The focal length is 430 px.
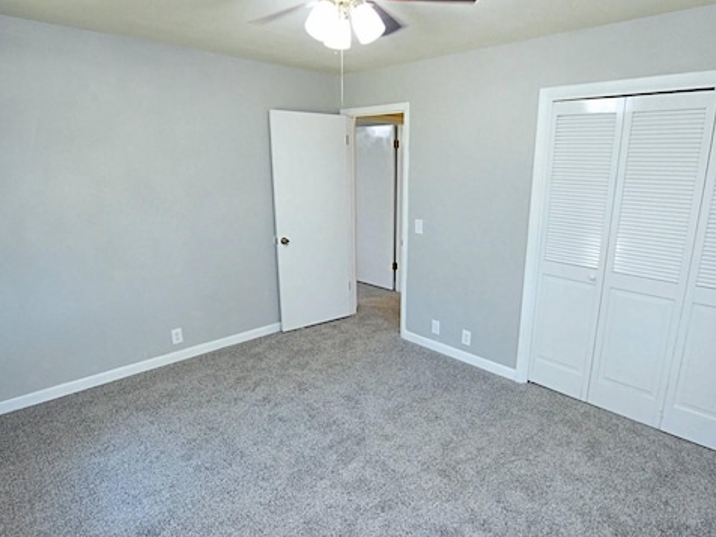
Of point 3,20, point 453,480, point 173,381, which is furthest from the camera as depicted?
point 173,381

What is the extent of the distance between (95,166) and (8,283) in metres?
0.88

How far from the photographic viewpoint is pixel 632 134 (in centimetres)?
234

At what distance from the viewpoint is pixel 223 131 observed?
11.4ft

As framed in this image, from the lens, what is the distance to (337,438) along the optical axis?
2527mm

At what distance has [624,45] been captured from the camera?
7.42ft

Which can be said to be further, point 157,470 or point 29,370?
point 29,370

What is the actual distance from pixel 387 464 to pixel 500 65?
102 inches

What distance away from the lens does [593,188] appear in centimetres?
254

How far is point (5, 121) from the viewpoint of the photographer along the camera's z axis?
264 centimetres

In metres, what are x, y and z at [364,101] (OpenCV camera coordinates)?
(0.07, -1.50, 3.86)

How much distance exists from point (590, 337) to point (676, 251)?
0.74m

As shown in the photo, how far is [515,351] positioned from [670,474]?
1173 millimetres

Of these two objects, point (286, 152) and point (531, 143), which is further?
point (286, 152)

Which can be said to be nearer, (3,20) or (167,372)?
(3,20)

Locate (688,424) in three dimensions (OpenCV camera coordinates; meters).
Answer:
(1.92, 0.91, 2.36)

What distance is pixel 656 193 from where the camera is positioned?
2.29m

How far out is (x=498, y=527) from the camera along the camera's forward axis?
6.10 feet

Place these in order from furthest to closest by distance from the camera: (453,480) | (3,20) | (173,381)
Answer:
(173,381), (3,20), (453,480)

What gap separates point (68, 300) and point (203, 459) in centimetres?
148

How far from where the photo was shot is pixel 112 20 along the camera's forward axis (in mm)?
2574

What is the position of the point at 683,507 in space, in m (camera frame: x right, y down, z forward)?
(1.53, 1.12, 1.90)

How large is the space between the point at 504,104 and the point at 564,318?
1.50 m
